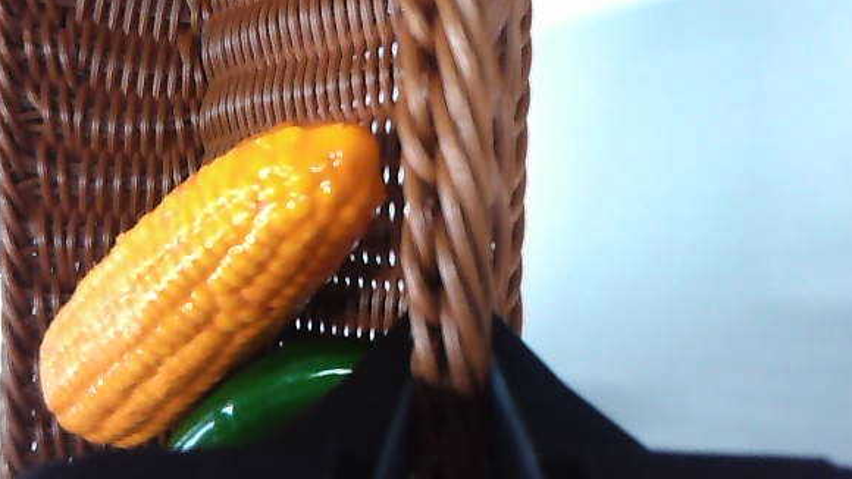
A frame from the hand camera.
1. What's the grasp width for the orange corn?
44 mm
2. How much distance separates the camera from the orange corn?
155 mm
3. If you measured the orange corn with a tape, what would you get along its longest side?
113 mm
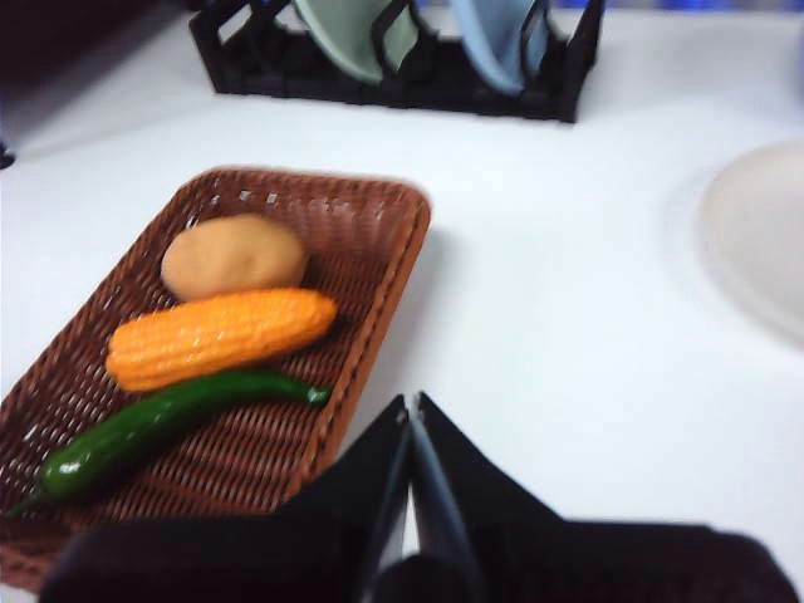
4. What's the grasp width for the potato?
50 mm
5. How much distance separates the camera from the potato?
359 mm
6. If you measured the potato with a tape, what would you get along its longest side?
90 mm
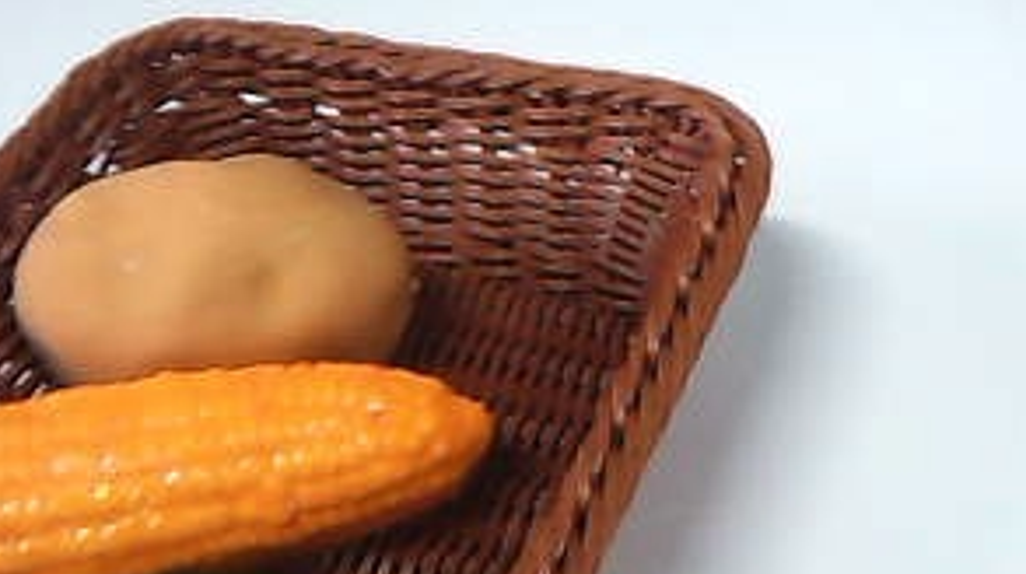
7. What's the grasp width for the tan potato?
48 mm
8. How much distance separates the camera from the orange corn?
341 mm
9. If you measured the tan potato with a tape, what would you get along its longest side?
90 mm
